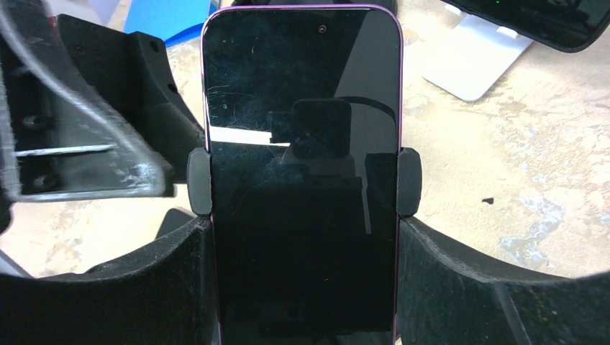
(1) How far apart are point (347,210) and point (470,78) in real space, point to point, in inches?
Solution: Around 9.5 inches
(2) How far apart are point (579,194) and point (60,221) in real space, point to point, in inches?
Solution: Around 25.6 inches
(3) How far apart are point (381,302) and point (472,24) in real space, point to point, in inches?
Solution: Around 11.7 inches
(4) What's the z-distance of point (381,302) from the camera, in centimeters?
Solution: Around 11.7 centimeters
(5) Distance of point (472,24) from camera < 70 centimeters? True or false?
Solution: True
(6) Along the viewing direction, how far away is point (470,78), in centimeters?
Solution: Around 28.6 centimeters
